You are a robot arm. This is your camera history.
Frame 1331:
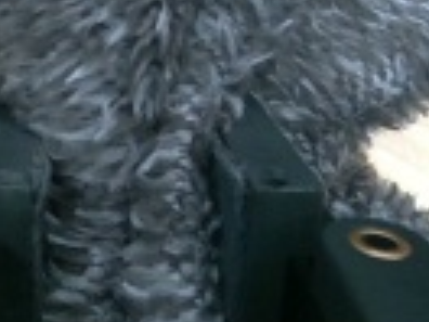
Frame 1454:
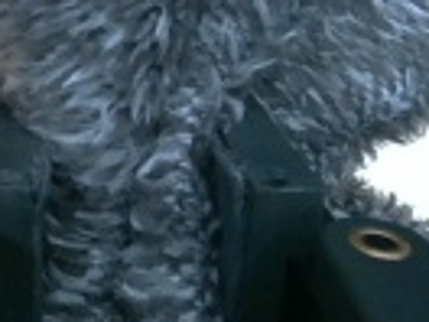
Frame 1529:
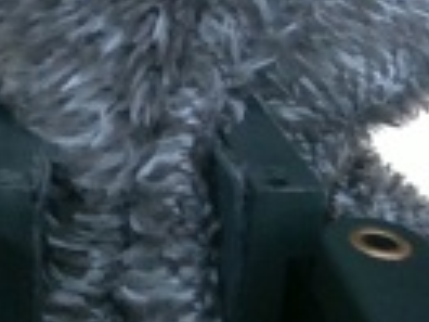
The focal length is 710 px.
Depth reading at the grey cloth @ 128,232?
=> 0.084 m.
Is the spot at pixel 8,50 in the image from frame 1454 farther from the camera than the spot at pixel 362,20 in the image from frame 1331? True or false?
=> False.
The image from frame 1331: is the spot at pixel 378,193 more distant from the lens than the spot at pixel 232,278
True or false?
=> True.
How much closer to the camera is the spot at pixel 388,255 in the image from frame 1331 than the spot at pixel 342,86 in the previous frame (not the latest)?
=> 0.025 m.
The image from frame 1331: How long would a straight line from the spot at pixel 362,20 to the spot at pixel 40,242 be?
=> 0.060 m.
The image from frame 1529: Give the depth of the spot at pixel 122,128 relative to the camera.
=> 0.082 m.
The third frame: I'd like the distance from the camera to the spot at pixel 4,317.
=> 0.074 m.
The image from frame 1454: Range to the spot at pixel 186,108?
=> 0.083 m.
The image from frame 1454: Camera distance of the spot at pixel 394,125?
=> 0.104 m.
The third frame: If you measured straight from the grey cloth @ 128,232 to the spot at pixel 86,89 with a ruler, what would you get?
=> 0.018 m.
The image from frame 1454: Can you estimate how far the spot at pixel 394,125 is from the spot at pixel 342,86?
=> 0.010 m.
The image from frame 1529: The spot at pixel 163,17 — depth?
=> 0.083 m.
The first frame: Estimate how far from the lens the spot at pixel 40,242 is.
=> 0.076 m.
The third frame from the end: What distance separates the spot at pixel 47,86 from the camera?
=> 0.079 m.
